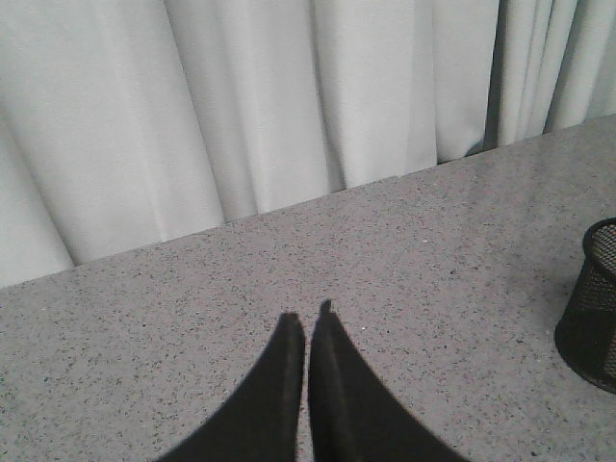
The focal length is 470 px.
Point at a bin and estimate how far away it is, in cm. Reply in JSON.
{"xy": [592, 303], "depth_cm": 34.4}
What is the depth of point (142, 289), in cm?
45.1
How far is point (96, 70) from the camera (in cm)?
42.0
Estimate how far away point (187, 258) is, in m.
0.48
